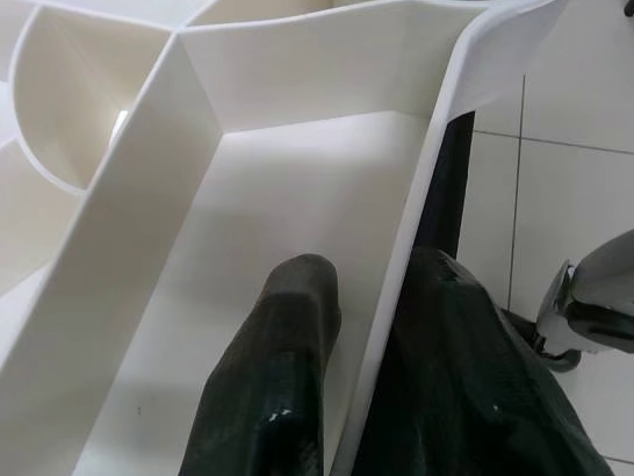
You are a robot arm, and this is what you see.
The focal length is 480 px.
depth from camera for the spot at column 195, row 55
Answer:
12.0cm
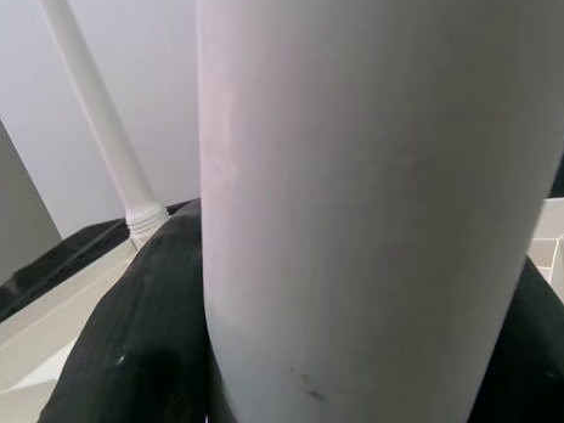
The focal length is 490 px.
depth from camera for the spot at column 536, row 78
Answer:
4.8cm
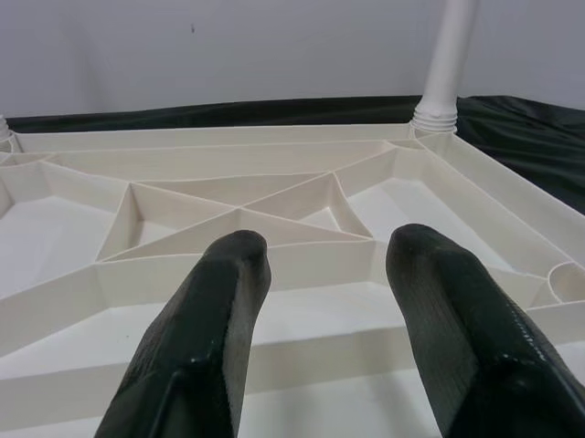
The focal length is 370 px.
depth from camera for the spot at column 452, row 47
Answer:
35.8cm
